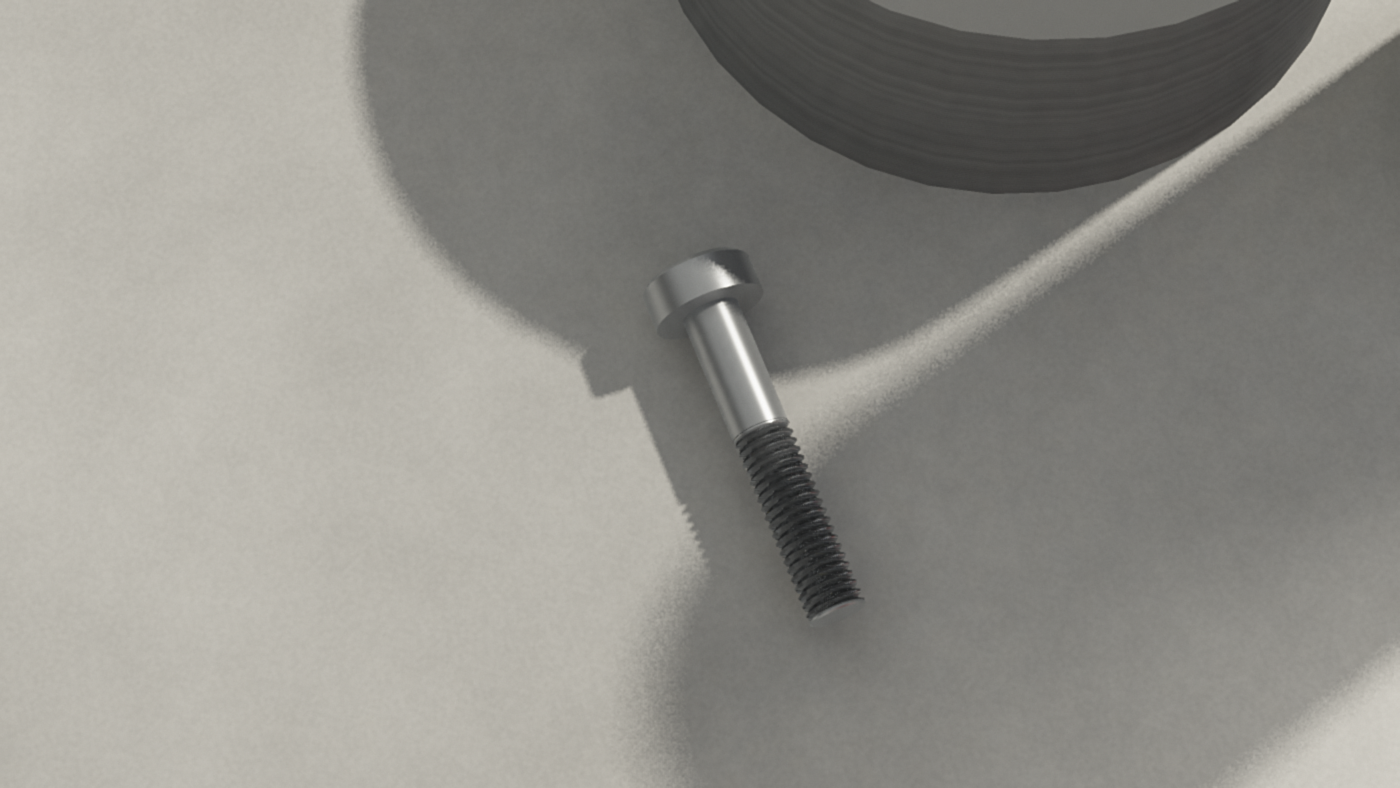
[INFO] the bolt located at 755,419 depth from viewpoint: 35.4 cm
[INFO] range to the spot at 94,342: 37.0 cm
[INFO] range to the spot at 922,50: 33.9 cm
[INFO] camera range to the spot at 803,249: 37.4 cm
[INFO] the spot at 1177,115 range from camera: 36.2 cm
